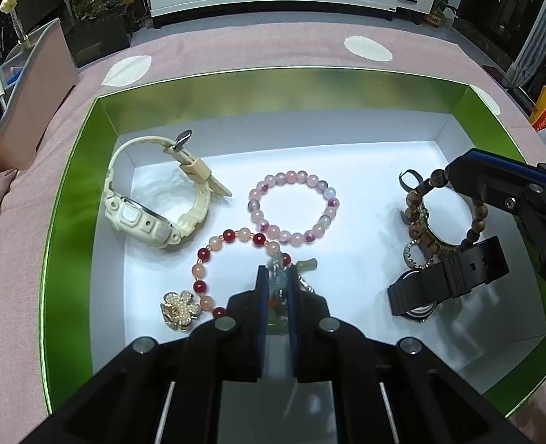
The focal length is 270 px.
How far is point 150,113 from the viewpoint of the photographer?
14.1cm

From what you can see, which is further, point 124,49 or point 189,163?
point 124,49

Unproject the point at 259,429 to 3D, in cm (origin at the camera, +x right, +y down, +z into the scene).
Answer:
(-0.8, 11.5, 11.2)

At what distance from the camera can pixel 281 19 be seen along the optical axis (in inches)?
48.34

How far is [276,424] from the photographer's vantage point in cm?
11.4

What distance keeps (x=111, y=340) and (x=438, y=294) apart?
16.9cm

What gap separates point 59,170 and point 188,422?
0.245 meters

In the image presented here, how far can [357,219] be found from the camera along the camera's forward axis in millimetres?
171

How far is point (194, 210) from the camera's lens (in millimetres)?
158

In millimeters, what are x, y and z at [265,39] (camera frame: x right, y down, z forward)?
(-10, -228, 275)

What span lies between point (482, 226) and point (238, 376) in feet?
0.425

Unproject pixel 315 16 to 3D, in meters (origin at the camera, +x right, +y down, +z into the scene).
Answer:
(0.265, -1.298, 1.285)

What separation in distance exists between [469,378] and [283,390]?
0.428 feet

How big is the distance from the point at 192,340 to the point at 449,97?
0.231 meters

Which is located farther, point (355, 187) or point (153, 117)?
point (355, 187)

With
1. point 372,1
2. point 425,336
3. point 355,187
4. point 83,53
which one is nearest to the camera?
point 425,336

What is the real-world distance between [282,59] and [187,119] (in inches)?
6.64

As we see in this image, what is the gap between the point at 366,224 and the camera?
0.170 m

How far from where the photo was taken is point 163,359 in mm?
69

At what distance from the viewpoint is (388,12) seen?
1.342m

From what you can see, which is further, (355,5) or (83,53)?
(355,5)

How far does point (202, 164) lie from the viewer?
0.478 ft

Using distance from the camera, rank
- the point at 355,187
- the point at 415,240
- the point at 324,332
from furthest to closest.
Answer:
the point at 355,187 > the point at 415,240 > the point at 324,332
